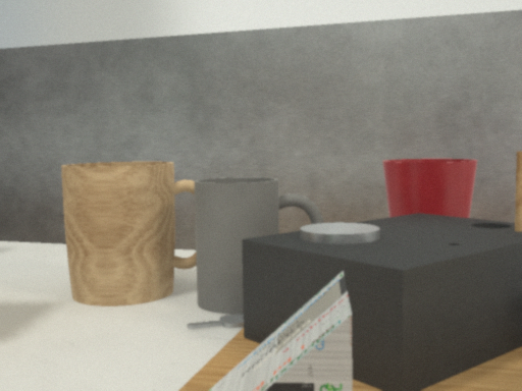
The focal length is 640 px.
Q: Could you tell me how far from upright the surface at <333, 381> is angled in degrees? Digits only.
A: 0
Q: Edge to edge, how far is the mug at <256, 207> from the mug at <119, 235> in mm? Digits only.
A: 5
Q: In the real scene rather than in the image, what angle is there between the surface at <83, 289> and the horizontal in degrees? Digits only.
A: 85
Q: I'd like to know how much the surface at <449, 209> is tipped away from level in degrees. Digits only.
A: 83
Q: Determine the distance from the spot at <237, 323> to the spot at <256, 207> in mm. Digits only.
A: 87
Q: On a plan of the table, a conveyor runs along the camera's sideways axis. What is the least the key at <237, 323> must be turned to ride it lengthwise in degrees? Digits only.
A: 18
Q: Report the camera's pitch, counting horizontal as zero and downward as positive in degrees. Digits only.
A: 5
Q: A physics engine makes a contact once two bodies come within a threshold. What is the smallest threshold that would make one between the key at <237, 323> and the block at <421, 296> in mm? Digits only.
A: 18
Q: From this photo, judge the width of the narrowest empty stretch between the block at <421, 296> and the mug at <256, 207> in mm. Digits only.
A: 30
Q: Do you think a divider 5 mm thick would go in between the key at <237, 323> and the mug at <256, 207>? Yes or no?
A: yes
